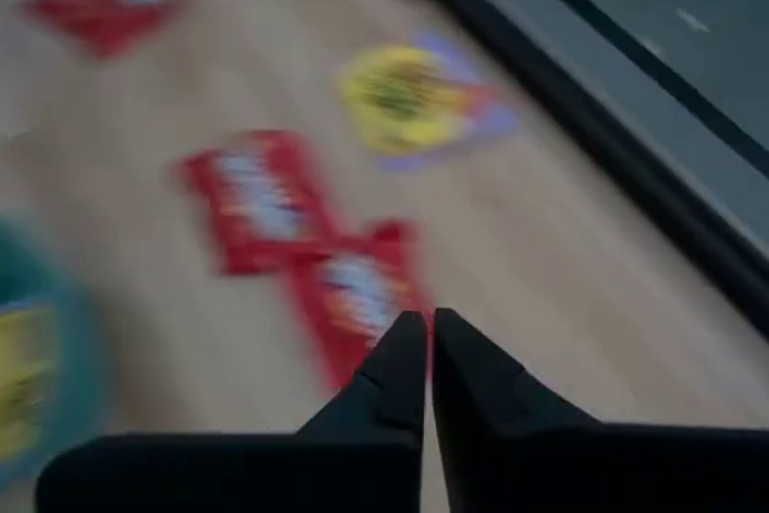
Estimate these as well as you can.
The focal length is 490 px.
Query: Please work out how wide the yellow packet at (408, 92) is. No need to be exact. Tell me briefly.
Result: 6 cm or so.
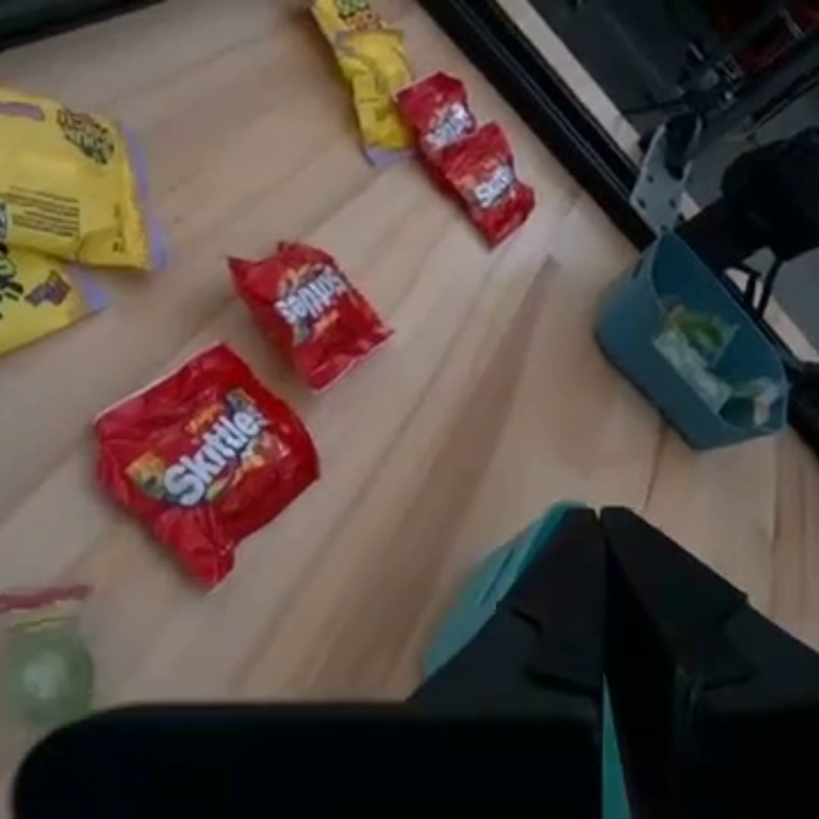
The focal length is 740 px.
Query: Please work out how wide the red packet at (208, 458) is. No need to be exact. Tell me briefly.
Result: 7 cm or so.
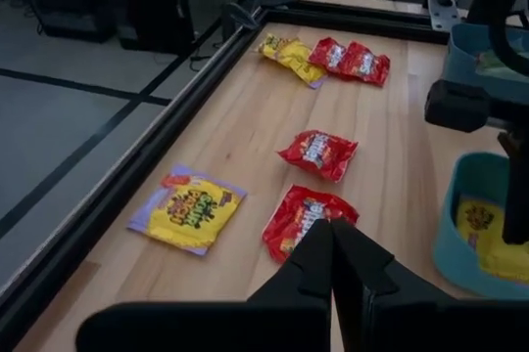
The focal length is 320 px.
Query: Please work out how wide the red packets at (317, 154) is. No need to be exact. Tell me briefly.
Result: 6 cm or so.
